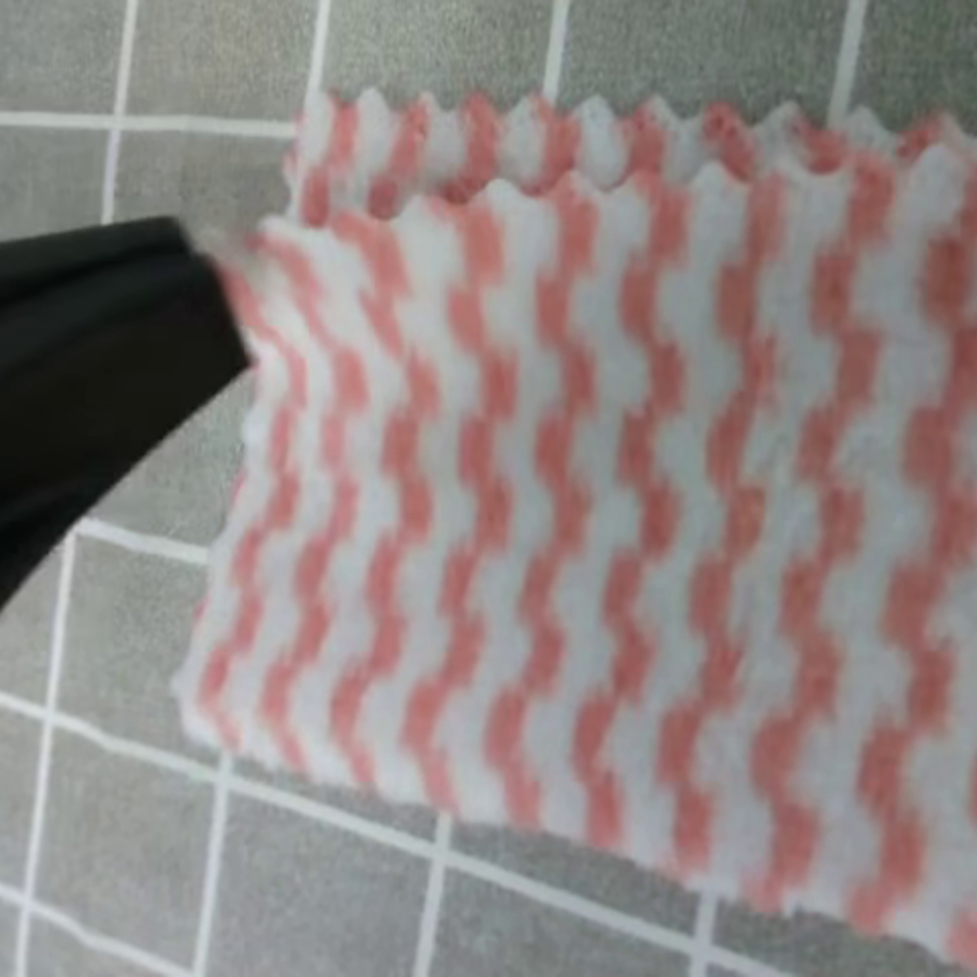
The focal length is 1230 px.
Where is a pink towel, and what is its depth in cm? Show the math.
Location: (705, 458)
Endpoints: (724, 893), (754, 128)
Size in the image = √((754 − 724)² + (893 − 128)²) = 766 px
True size ≈ 10.7 cm
Depth = focal length × true size / size in the image = 1230 × 10.7 / 766 = 17.2 cm
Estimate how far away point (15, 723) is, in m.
0.249
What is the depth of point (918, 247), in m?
0.163
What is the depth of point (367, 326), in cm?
20.4
